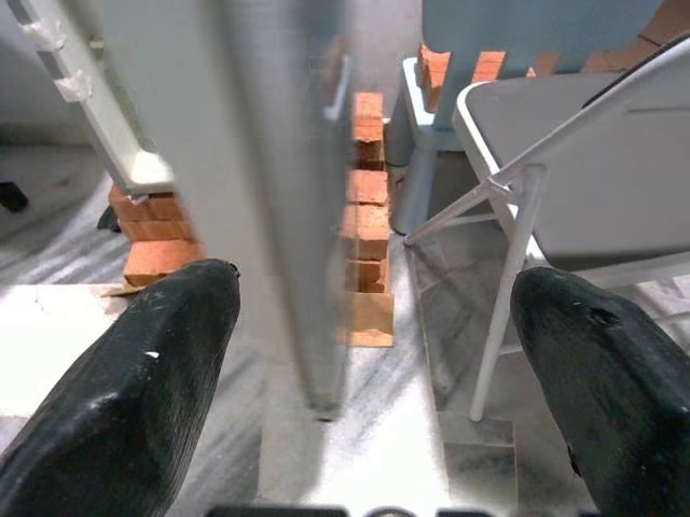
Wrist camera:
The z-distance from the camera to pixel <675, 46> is 312 millimetres.
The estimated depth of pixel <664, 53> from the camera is 318 millimetres.
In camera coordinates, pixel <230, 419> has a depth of 771 millimetres.
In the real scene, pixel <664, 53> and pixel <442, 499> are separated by 658 millimetres, point to point.
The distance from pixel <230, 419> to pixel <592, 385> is 792 millimetres.
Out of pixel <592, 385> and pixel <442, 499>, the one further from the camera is pixel <442, 499>.
